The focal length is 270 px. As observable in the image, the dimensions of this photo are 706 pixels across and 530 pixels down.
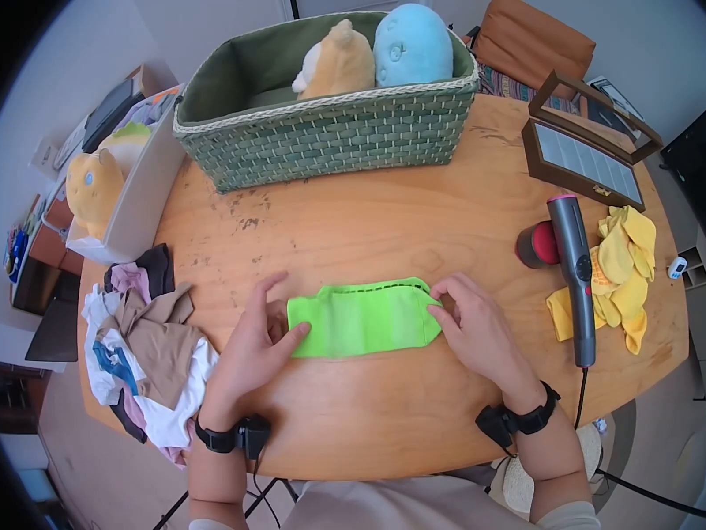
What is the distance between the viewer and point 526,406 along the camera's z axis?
0.231m

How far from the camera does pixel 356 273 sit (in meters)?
0.366

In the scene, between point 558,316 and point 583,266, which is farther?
point 558,316

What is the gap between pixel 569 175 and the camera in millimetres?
343

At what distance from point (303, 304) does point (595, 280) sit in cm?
44.2

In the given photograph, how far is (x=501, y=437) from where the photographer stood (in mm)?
252

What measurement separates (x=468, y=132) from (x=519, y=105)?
0.202 m

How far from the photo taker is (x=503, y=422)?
25.1 cm

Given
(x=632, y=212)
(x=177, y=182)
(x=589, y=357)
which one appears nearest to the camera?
(x=589, y=357)

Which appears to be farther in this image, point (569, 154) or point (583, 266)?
point (569, 154)

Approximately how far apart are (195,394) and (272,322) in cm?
18.5

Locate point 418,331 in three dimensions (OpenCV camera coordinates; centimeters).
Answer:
(8.0, 8.3, 32.2)

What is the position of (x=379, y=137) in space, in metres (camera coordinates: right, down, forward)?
(0.031, -0.168, 0.329)

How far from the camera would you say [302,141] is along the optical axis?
12.89 inches

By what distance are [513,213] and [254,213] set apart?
411 mm

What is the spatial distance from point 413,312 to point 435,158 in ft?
0.757

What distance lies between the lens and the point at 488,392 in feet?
1.001

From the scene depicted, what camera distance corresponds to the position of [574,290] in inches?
10.60

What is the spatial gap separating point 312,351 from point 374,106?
0.301m

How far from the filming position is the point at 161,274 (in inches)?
15.43

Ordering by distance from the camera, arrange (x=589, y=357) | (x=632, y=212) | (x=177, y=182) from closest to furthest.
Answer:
(x=589, y=357), (x=632, y=212), (x=177, y=182)

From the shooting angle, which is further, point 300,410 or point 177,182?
point 177,182

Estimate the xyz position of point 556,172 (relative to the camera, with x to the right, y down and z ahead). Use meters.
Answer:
(0.344, -0.166, 0.349)
